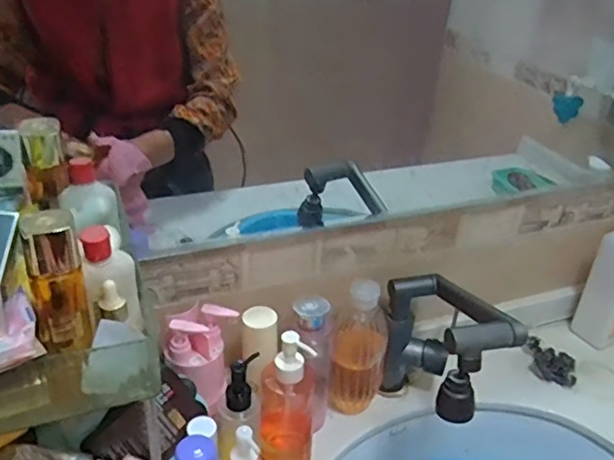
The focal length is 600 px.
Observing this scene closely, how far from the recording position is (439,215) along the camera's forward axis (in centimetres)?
74.6

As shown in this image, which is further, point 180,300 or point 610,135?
point 610,135

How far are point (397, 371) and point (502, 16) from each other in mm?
976

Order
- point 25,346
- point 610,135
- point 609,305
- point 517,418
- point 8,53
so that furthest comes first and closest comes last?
point 610,135 > point 8,53 > point 609,305 > point 517,418 > point 25,346

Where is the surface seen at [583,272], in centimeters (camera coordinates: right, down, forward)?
(43.2, 6.6, 93.6)

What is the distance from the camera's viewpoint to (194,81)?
1.137 m

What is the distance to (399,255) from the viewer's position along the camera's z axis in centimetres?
77.6

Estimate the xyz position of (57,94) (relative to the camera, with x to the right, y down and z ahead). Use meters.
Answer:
(-0.488, -0.265, 1.160)

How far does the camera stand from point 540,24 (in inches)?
49.69

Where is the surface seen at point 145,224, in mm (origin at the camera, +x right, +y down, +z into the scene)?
(-285, -10, 1051)

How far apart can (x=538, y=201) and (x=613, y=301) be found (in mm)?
245

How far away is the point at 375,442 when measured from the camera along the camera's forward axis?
2.585 ft

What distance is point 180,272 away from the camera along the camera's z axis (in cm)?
65.7

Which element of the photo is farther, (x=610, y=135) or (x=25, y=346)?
(x=610, y=135)

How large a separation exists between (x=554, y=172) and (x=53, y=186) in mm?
1102

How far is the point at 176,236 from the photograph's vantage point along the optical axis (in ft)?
3.781

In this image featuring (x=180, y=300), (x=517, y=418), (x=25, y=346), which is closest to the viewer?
(x=25, y=346)

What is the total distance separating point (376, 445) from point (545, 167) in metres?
0.881

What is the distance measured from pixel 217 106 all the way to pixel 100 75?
0.712 feet

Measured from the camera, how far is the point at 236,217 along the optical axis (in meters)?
1.204

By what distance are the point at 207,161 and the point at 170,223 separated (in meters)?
0.237

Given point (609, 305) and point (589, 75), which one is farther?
point (589, 75)

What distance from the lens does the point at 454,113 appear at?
1842 mm
